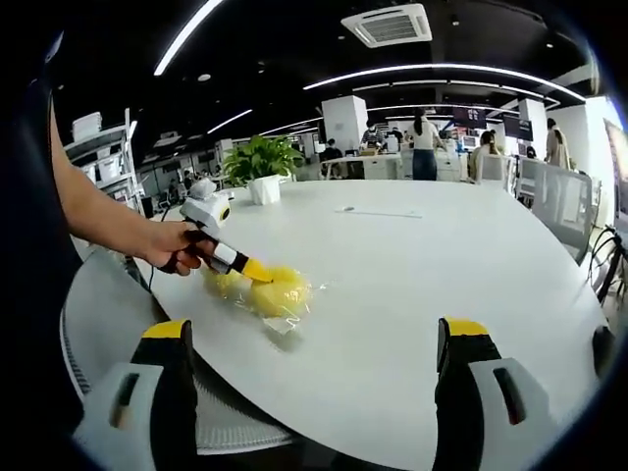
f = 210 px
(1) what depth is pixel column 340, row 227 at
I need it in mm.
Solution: Roughly 567 millimetres from the viewpoint.
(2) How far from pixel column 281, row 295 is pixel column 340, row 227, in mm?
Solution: The distance is about 332 millimetres.
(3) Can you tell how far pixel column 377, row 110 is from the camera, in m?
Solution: That's 5.262 metres.
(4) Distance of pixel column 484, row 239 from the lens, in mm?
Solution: Depth: 366 millimetres.
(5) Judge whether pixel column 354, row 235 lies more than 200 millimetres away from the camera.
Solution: Yes.
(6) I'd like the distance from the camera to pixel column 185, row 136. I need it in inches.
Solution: Its depth is about 187.6 inches.
